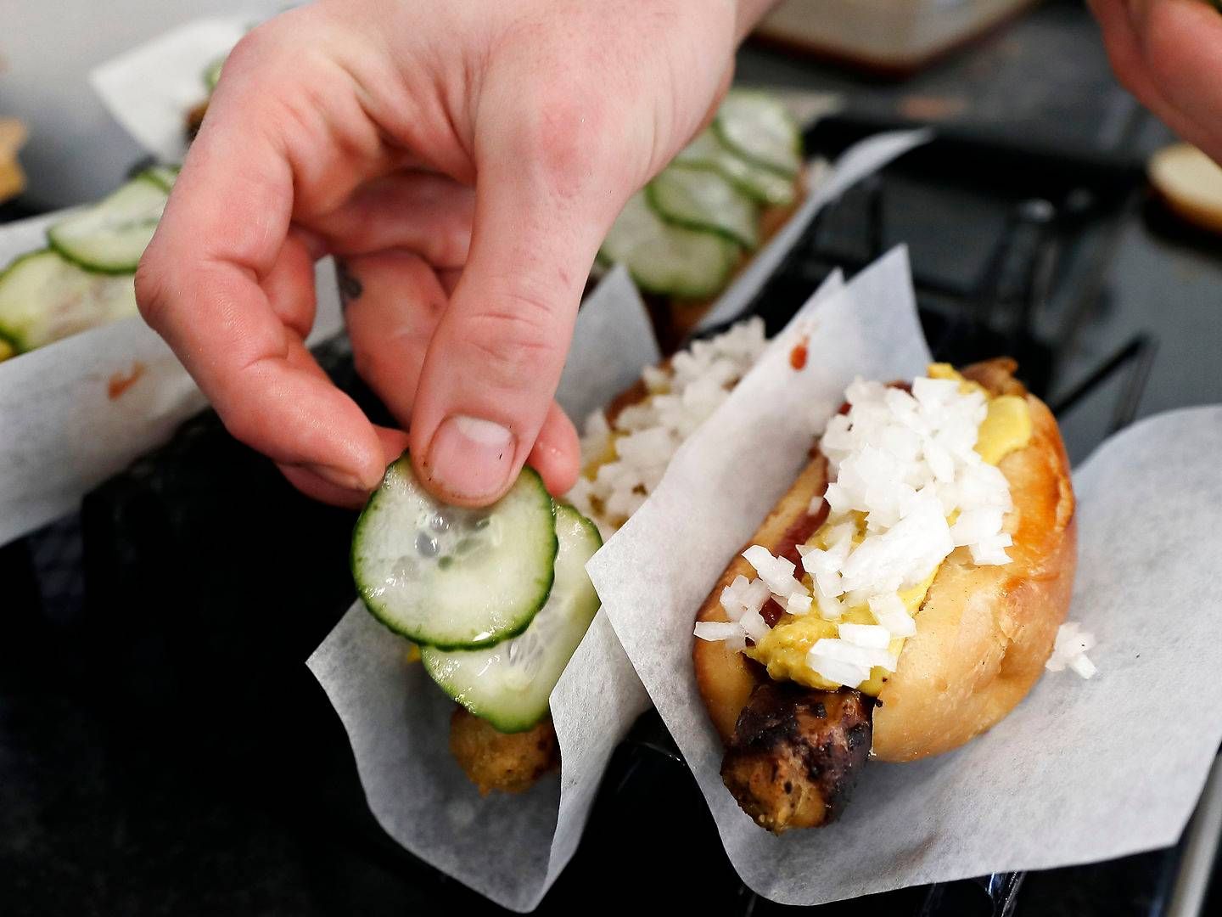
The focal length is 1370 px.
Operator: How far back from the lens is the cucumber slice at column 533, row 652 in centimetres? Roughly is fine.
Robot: 25 cm
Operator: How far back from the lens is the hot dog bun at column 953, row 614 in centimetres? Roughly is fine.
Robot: 25 cm
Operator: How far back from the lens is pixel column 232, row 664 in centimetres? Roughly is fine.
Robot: 28 cm
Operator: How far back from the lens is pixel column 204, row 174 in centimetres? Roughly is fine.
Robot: 25 cm
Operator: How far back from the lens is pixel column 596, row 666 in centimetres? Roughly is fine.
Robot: 24 cm
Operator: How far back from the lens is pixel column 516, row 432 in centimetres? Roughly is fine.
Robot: 24 cm
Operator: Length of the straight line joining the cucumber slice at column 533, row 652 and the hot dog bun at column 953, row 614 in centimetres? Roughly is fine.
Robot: 8 cm
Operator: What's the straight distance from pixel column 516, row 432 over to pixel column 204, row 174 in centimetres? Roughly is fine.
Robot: 8 cm
